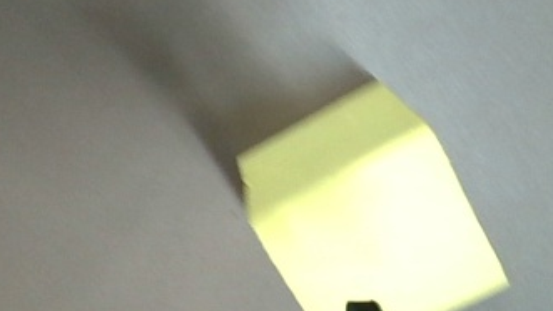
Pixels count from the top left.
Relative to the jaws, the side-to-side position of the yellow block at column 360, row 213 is 0.06 m to the right.
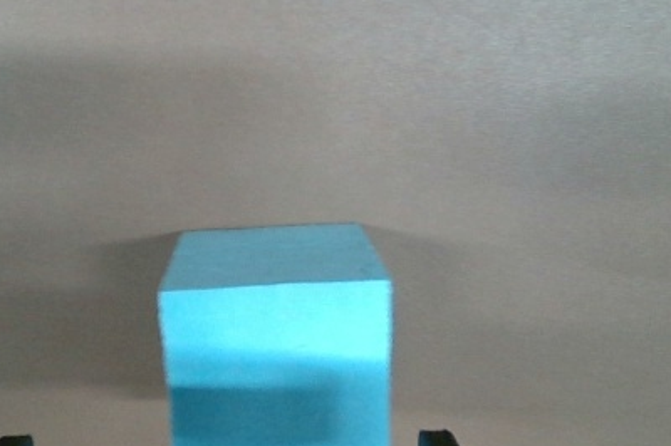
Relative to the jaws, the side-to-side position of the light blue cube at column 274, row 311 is 0.01 m to the right.
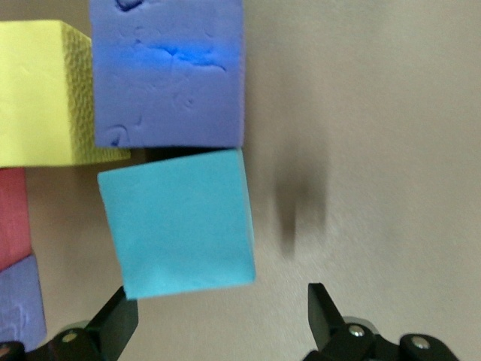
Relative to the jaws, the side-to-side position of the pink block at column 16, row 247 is 0.13 m to the left.
